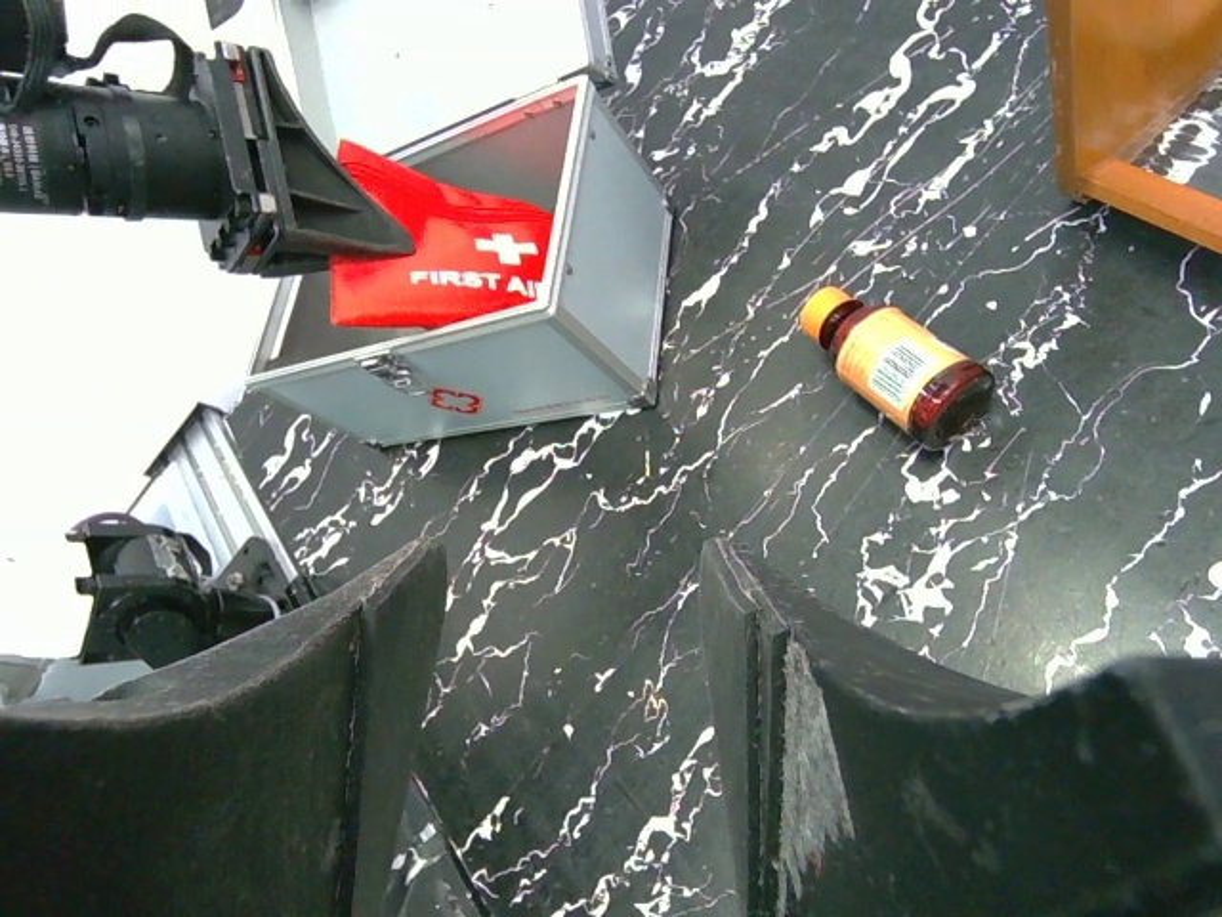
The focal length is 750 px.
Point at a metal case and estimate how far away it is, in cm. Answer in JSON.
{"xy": [575, 352], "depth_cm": 40.5}
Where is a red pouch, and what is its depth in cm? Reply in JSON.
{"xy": [478, 262], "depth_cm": 43.3}
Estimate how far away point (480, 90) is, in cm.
49.4
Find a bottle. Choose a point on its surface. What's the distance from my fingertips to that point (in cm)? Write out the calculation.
Where the fingertips would meet: at (571, 550), depth ≈ 14.9 cm
Bottle: at (919, 381), depth ≈ 33.7 cm
Ahead = object depth - fingertip depth = 33.7 - 14.9 = 18.8 cm
Right of the fingertips ≈ 14.6 cm
Down from the fingertips ≈ -5.5 cm
Distance = √(ahead² + right² + down²) = √(18.8² + 14.6² + (-5.5)²) = 24.4 cm
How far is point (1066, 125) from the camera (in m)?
0.33
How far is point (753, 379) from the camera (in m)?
0.43
